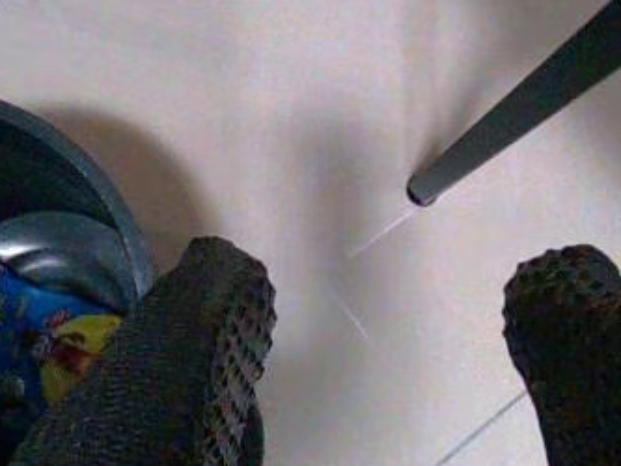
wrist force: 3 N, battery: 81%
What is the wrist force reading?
3 N
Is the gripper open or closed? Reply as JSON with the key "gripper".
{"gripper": "open"}
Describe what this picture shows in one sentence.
Two dark, textured gripper fingers are held over a pale tiled surface, with a dark round container holding a shiny grey object and something blue and yellow at the left, and a dark pole-like object at the upper right.
What's the depth of the point at x=562, y=166 in this frame? No need to be exact.
65 cm
